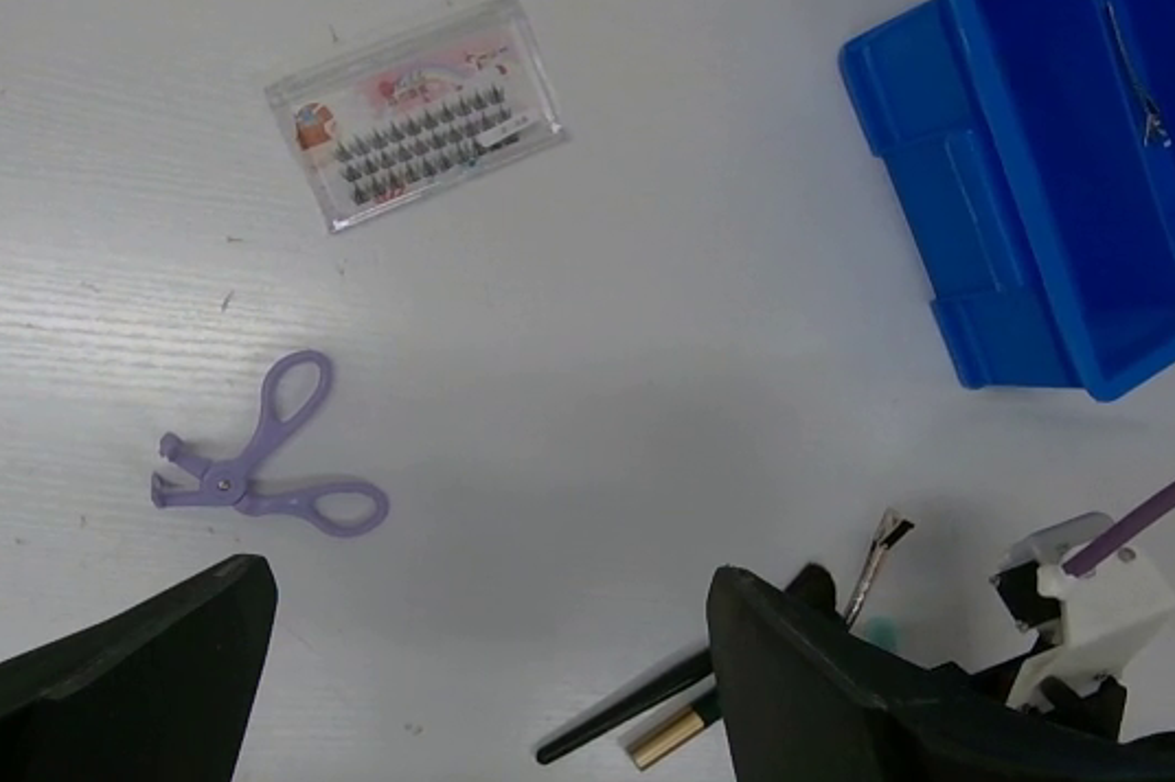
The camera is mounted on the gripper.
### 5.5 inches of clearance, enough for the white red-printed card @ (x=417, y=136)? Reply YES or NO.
YES

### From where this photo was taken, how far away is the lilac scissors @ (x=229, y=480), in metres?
Roughly 0.368 metres.

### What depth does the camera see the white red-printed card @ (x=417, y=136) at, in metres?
The white red-printed card @ (x=417, y=136) sits about 0.375 metres away.

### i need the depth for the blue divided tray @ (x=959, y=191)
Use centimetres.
Estimated at 38.7 centimetres.

